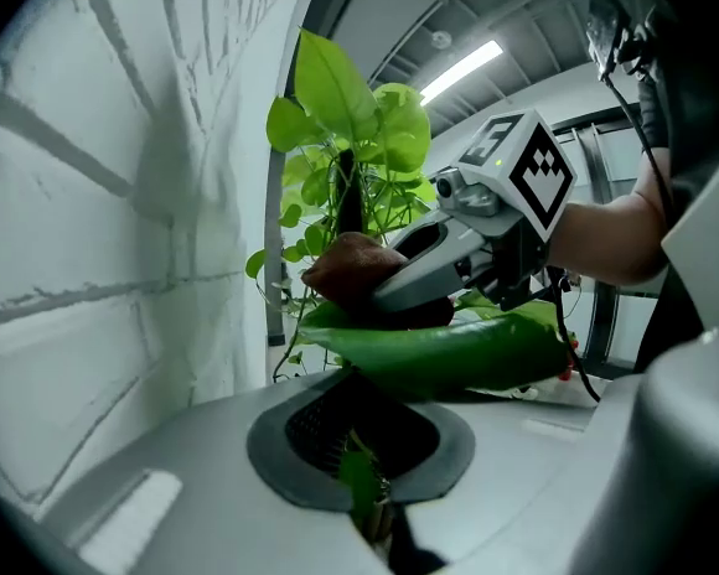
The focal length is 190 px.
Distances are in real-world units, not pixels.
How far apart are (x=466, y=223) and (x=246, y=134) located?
60.1 cm

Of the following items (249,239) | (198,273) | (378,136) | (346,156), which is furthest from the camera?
(249,239)

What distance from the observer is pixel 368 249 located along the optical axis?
0.14 metres

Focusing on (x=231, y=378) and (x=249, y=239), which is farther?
(x=249, y=239)

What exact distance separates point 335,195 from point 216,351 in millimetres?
471

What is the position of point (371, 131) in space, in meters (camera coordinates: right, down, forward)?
(0.020, -0.258, 0.254)

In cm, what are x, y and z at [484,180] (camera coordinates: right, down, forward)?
(8.6, -7.3, 10.4)

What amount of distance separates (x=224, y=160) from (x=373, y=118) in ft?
0.92

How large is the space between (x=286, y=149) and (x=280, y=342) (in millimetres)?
2438

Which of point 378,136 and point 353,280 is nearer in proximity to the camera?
point 353,280

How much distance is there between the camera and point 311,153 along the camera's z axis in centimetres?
51.3

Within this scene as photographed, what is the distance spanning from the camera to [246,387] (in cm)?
51.6

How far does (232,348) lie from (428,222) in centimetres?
50.3

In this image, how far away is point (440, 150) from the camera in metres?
2.67

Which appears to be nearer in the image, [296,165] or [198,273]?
[198,273]

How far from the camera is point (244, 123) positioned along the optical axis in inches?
13.31

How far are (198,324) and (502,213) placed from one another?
13.84 inches

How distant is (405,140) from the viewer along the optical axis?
0.25 meters

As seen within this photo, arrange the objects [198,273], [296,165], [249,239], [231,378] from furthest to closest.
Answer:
[249,239] > [296,165] > [231,378] > [198,273]

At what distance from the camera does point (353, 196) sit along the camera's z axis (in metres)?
0.46

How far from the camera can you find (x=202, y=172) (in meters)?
0.18

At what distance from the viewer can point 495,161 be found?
0.285ft

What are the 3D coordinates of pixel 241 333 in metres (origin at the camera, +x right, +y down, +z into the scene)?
(-0.384, 0.155, 0.545)
